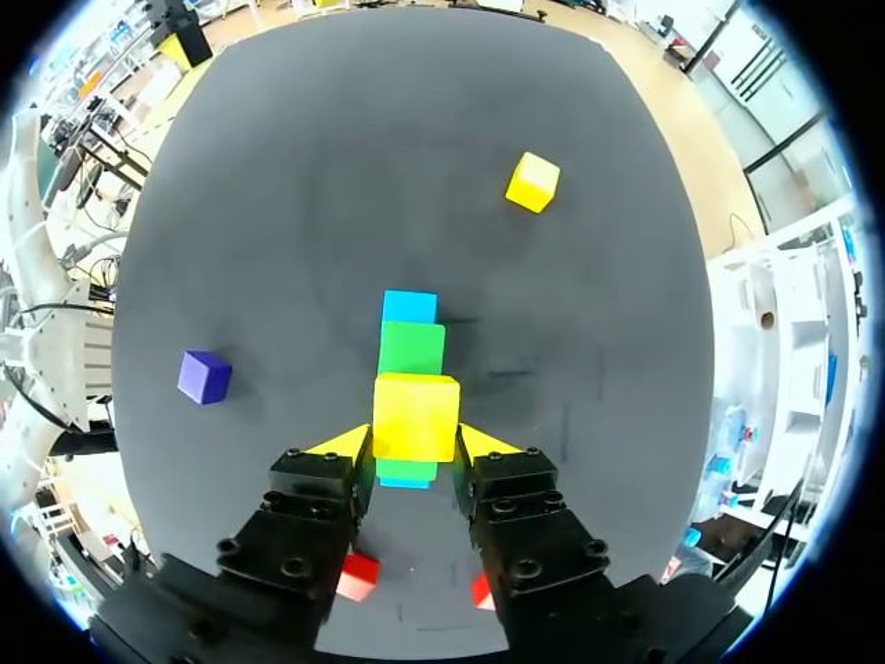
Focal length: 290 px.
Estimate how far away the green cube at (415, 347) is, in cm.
13.6
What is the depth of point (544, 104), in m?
0.223
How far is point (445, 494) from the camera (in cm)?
18.2
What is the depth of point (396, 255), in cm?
20.0
